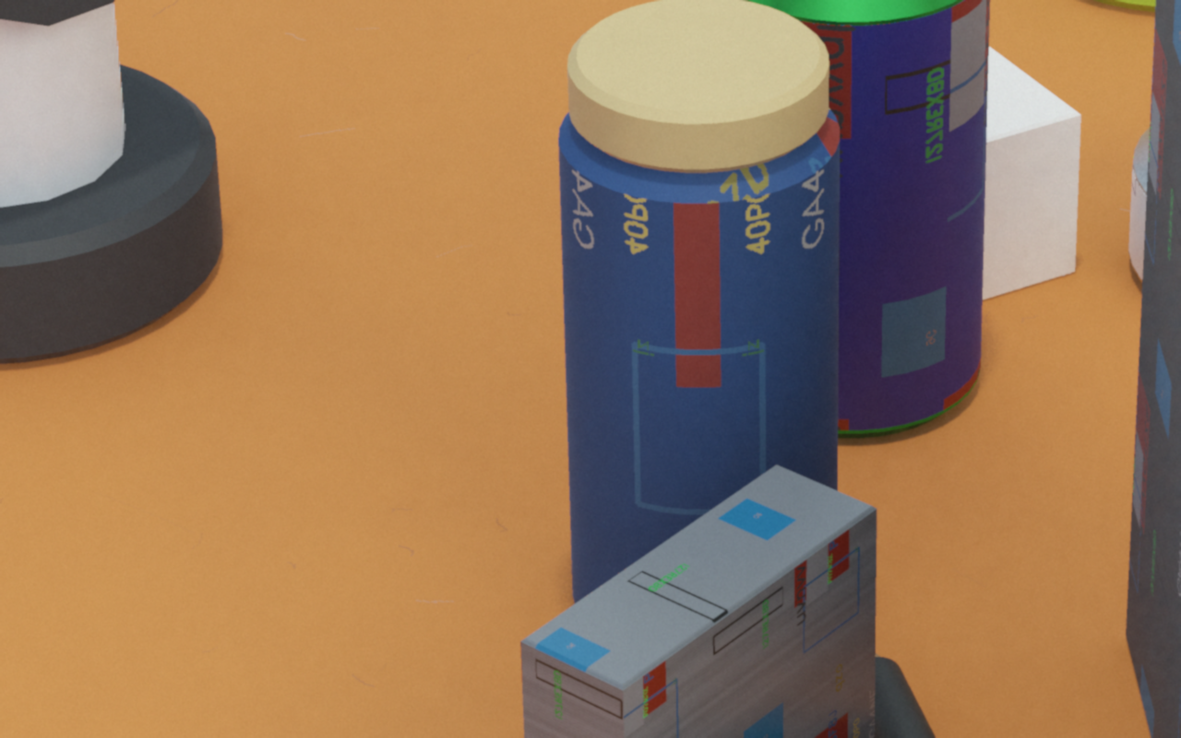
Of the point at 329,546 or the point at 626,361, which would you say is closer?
the point at 626,361

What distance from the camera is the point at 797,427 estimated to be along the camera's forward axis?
100.3cm

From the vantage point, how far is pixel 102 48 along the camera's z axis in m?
1.156

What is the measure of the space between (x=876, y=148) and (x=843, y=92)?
0.056 ft

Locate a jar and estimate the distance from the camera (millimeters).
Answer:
[694, 269], 972 millimeters

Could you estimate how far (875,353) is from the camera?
43.32 inches

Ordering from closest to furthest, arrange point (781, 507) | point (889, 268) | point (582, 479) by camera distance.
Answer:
point (781, 507)
point (582, 479)
point (889, 268)

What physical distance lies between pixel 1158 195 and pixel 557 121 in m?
0.326

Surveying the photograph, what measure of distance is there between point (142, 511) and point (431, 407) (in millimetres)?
82

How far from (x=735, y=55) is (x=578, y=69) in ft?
0.112

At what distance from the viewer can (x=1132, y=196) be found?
1172mm

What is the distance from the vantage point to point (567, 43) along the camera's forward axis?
1300 millimetres

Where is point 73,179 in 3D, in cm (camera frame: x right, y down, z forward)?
(-13.3, -4.9, 116.1)

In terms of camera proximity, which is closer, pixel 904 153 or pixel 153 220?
pixel 904 153

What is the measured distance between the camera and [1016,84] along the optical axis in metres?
1.171

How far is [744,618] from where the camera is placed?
92.7cm

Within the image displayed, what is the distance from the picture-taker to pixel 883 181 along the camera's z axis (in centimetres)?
107.5

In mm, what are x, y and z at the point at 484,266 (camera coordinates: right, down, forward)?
(-28, -27, 1193)
